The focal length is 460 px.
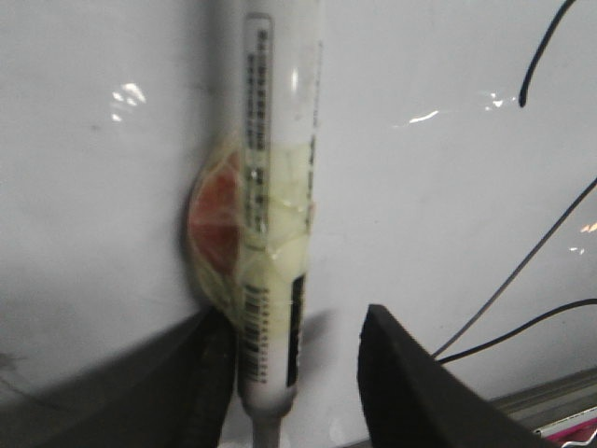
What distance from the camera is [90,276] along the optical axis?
0.327 ft

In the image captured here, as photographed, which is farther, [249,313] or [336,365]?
[336,365]

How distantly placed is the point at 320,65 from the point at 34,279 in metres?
0.08

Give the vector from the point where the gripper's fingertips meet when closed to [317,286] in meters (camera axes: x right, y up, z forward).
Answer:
(0.005, 0.011, 0.008)

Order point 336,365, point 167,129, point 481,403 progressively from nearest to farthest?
point 481,403, point 167,129, point 336,365

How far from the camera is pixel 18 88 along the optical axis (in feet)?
0.28

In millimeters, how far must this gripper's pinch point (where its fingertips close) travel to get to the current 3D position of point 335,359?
25

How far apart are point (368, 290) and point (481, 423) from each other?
0.07 metres

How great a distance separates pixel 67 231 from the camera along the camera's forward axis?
95 mm

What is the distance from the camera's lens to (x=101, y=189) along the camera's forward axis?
9.5 cm

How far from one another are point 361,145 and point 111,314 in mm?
71

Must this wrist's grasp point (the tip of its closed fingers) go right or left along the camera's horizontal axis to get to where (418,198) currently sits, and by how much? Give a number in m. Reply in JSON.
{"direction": "right", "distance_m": 0.034}

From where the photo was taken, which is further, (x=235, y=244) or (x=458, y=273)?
(x=458, y=273)

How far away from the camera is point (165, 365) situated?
81mm

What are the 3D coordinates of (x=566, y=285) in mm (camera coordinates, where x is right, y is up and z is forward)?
(96, -29, 167)

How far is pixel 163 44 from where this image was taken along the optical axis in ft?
0.30

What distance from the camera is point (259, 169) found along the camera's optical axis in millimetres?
83

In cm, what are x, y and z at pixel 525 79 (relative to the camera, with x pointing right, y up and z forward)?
(6.4, 3.5, 13.1)

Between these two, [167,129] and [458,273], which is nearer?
[167,129]

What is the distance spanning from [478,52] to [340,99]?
4.2 centimetres

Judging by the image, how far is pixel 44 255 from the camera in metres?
0.10

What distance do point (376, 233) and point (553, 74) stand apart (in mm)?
69

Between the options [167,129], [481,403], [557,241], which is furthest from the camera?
[557,241]

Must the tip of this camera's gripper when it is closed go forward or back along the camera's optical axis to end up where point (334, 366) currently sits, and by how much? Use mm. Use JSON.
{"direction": "forward", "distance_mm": 19}

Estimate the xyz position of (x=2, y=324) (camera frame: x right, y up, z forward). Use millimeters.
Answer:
(-61, -24, 96)

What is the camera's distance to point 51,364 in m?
0.10

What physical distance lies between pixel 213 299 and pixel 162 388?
0.03 meters
